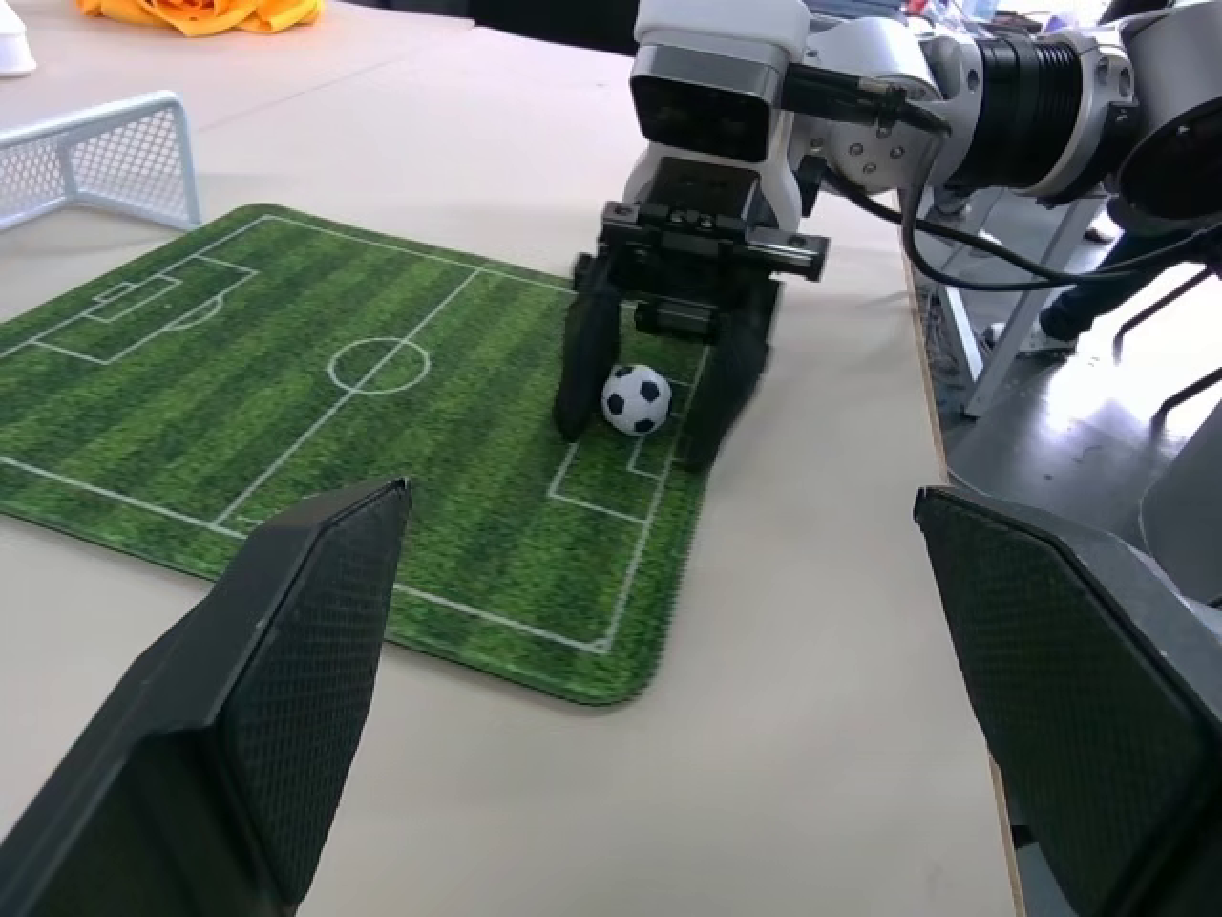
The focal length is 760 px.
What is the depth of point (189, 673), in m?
0.060
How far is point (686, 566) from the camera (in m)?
0.208
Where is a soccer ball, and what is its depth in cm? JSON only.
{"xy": [638, 402], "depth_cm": 24.3}
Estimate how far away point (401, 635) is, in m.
0.178
